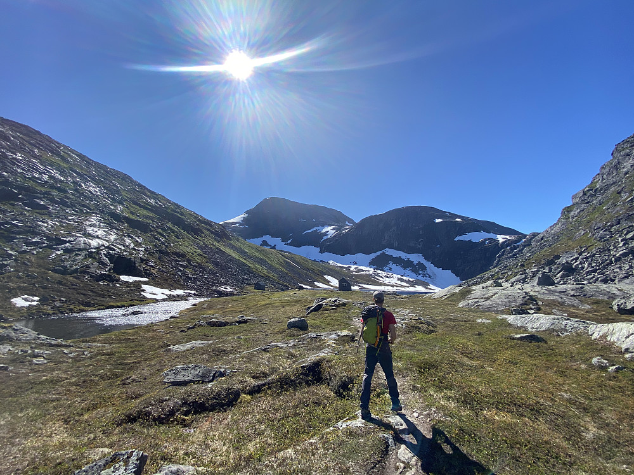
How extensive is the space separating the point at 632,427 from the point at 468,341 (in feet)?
51.7

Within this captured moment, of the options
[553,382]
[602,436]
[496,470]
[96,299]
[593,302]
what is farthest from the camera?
[96,299]

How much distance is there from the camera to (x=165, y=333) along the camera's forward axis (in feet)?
126

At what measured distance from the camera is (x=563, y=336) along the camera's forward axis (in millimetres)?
24984

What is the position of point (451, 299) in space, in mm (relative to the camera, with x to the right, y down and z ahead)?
(37709, 17562, 72000)

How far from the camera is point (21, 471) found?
864 cm

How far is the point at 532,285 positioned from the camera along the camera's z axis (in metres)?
69.4

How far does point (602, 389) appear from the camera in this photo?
47.8 feet

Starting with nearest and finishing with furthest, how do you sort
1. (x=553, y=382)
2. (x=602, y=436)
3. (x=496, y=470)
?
1. (x=496, y=470)
2. (x=602, y=436)
3. (x=553, y=382)

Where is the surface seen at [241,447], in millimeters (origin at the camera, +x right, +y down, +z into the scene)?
(-2941, 8228, 10023)

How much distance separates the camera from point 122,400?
14.9 meters

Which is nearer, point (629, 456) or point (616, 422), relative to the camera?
point (629, 456)

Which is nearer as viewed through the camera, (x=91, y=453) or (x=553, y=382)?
(x=91, y=453)

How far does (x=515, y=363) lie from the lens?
62.8 ft

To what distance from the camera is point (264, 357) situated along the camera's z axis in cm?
2128

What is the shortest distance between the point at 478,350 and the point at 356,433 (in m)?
18.1

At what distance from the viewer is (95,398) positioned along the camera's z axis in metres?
15.4

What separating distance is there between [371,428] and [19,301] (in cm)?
8326

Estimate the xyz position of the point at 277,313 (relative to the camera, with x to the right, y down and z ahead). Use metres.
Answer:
(-8.34, 15.95, 53.91)

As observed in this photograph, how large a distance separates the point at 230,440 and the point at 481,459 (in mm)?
9452

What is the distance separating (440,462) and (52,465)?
43.5ft

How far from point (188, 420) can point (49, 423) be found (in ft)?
21.6
